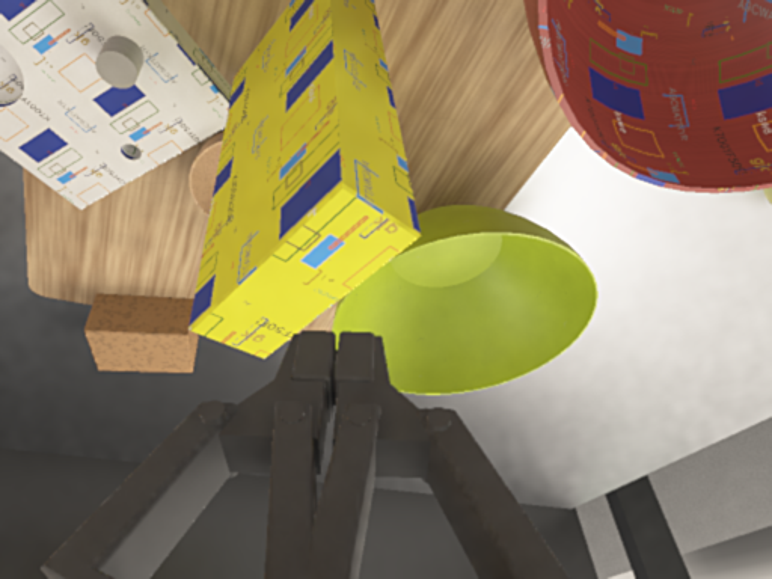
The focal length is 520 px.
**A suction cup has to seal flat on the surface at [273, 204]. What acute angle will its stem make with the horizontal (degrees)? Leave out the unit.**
0

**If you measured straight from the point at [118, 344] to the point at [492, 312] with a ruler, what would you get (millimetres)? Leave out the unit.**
262

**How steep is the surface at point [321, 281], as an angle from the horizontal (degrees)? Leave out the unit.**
0

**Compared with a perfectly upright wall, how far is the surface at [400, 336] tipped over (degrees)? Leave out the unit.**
33

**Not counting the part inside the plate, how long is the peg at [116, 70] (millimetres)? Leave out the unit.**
14

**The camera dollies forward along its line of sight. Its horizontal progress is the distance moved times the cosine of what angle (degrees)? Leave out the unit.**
40

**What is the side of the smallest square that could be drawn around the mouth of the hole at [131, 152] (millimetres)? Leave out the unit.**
10

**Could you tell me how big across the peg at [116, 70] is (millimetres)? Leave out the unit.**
16

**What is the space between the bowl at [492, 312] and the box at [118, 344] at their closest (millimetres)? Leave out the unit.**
110

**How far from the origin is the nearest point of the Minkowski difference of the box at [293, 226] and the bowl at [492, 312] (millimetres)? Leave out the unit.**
65

